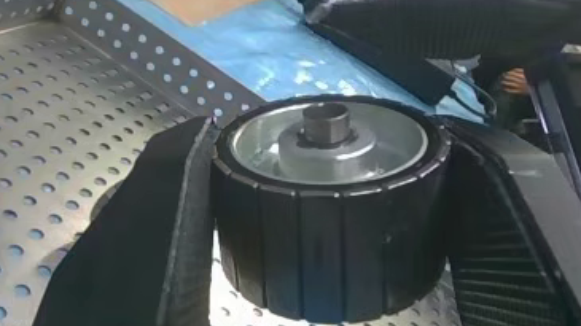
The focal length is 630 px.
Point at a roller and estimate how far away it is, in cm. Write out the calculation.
Pixel: (330, 202)
Edges: (214, 209), (443, 209)
Size in pixels = 443 − 214 = 229 px
True size ≈ 3.4 cm
Depth = focal length × true size / size in pixels = 630 × 3.4 / 229 = 9.4 cm
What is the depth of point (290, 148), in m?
0.10
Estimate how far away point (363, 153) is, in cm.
9.7
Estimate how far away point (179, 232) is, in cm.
7.3
